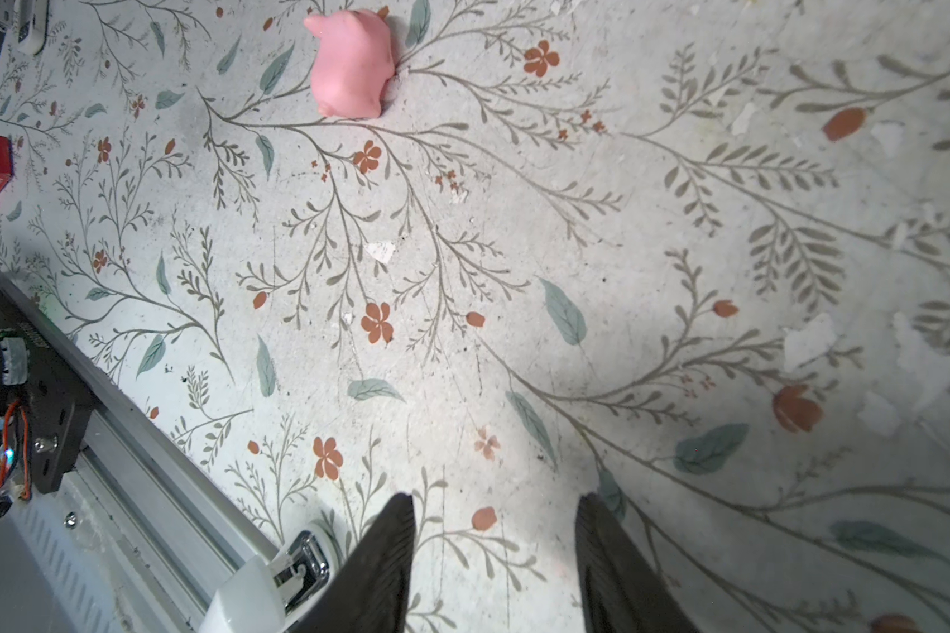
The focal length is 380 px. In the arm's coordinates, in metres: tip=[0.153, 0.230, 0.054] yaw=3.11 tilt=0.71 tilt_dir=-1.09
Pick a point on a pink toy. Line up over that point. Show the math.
Pink toy: at (353, 69)
Going straight down, the gripper lands at: (540, 465)
Error right in the image ≈ -0.070 m
Error up in the image ≈ 0.148 m
Image right, in the arm's axes = (cos(yaw), sin(yaw)) = (cos(3.11), sin(3.11)) = (-1.000, 0.032)
Image up, in the arm's axes = (-sin(yaw), cos(yaw)) = (-0.032, -1.000)
Move = error right × image right + error up × image up = -0.070 × (-1.000, 0.032) + 0.148 × (-0.032, -1.000) = (0.065, -0.150) m
Target = tip + move = (0.153, 0.230) + (0.065, -0.150) = (0.218, 0.080) m
Distance to move = √(0.065² + (-0.150)²) = 0.163 m
Lined up to begin with (within 0.02 m)? 0.163 ≥ 0.02, so no
